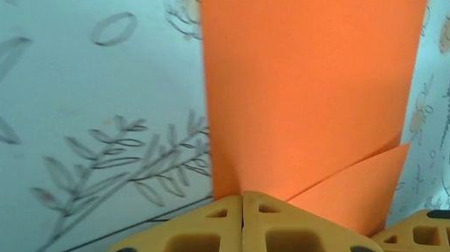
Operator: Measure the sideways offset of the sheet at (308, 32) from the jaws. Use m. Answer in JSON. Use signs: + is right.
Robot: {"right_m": 0.019}
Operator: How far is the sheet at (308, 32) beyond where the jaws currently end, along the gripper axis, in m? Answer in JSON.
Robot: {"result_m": 0.024}
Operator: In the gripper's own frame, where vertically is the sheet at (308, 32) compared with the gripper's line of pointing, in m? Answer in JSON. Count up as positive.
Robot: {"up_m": 0.043}
